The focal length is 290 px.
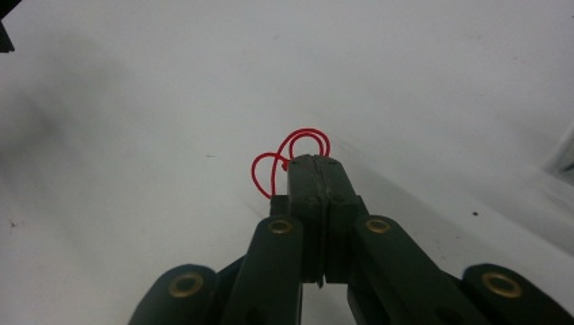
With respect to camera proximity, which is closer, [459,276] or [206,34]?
[459,276]

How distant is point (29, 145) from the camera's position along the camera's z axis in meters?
0.20

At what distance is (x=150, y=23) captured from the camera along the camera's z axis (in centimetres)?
20.4

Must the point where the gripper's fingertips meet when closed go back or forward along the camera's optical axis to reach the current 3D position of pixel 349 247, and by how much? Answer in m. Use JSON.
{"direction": "back", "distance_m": 0.035}

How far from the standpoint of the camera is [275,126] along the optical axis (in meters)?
0.15

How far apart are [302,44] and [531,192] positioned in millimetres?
126

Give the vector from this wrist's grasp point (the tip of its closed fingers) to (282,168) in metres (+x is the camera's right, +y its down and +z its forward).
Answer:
(-0.011, -0.006, 0.029)

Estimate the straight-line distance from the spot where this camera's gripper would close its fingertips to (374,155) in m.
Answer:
0.04

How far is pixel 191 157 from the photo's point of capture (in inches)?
6.19

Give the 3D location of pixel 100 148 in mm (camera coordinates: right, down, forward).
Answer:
(-112, -9, 177)

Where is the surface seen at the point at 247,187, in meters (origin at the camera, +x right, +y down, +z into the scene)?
(-0.019, 0.012, 0.143)

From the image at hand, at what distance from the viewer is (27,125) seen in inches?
7.95

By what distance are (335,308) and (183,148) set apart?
110 mm

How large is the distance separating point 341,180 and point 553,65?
114mm

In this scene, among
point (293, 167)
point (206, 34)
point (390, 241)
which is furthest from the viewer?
point (206, 34)

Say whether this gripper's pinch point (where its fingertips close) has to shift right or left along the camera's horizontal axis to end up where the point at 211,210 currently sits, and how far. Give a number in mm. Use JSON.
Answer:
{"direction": "left", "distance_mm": 45}

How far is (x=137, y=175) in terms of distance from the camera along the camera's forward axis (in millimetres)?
163

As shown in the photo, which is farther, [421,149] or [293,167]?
[421,149]

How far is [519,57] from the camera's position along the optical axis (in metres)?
0.13

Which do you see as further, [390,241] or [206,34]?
[206,34]

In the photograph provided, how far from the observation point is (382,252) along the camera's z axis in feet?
0.20

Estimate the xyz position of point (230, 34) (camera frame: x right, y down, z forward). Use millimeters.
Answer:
(-34, -79, 180)

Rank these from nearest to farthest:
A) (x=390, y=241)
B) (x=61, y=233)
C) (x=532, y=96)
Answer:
(x=390, y=241) < (x=532, y=96) < (x=61, y=233)

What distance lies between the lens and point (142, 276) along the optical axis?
14.1 cm

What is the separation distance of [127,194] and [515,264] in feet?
0.59

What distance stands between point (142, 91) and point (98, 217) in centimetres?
7.9

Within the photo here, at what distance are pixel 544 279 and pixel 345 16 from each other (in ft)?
0.48
